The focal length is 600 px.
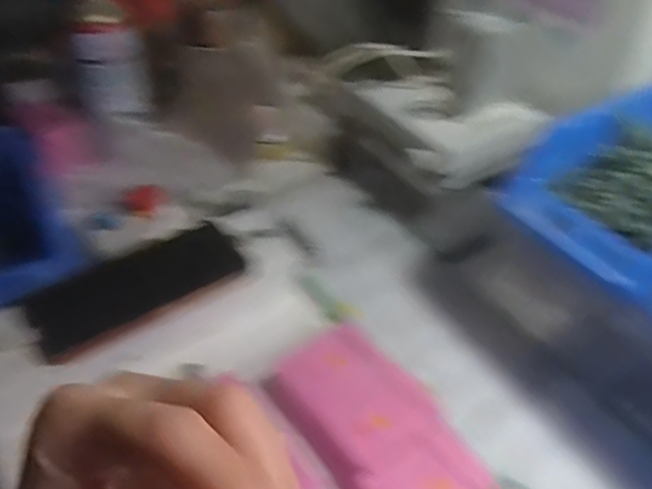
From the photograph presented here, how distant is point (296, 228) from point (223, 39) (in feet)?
0.622

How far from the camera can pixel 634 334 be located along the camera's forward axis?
0.478m

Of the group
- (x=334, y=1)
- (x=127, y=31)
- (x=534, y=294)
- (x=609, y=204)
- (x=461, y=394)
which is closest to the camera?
(x=609, y=204)

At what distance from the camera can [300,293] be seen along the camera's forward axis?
1.653 ft

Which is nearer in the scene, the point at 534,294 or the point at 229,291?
the point at 229,291

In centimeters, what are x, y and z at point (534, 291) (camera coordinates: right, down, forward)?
(18.9, 4.3, 53.9)

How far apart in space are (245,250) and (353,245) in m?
0.113

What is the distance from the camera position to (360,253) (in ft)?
1.846

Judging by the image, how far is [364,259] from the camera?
1.825ft

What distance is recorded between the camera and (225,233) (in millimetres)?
515

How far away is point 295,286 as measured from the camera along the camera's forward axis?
0.504 metres

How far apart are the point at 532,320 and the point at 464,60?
25.5cm

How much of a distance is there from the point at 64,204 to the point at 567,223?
17.26 inches

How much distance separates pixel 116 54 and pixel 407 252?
1.135 ft

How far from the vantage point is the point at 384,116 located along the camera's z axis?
570 mm

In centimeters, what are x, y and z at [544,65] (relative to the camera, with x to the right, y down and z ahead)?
(20.3, -16.7, 54.6)

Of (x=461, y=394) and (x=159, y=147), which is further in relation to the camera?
(x=159, y=147)

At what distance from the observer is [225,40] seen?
22.35 inches

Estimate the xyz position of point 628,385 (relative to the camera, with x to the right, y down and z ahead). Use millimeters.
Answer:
(235, 110, 457)

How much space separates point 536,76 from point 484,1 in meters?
0.097

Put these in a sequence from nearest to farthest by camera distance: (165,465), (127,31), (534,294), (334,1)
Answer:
(165,465) < (534,294) < (127,31) < (334,1)

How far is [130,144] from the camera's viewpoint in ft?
2.016
